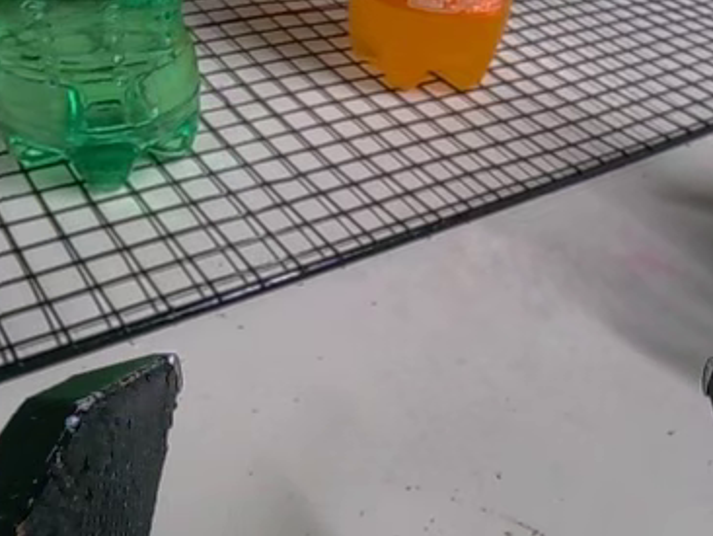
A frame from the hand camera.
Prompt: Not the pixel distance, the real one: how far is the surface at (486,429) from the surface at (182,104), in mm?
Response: About 130 mm

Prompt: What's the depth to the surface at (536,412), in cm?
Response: About 18.1 cm

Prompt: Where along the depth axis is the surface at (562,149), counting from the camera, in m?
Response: About 0.278 m

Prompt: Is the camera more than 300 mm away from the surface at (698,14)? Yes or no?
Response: Yes

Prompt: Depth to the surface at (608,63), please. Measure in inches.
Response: About 13.3 in

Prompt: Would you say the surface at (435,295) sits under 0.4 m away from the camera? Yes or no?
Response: Yes

